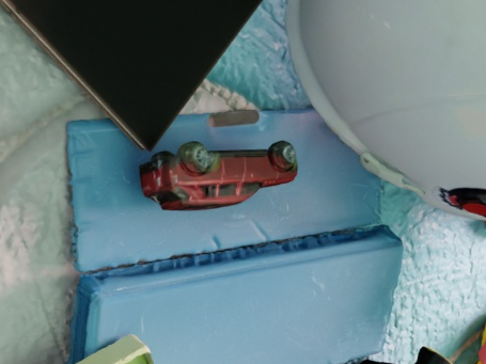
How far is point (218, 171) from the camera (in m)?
0.520
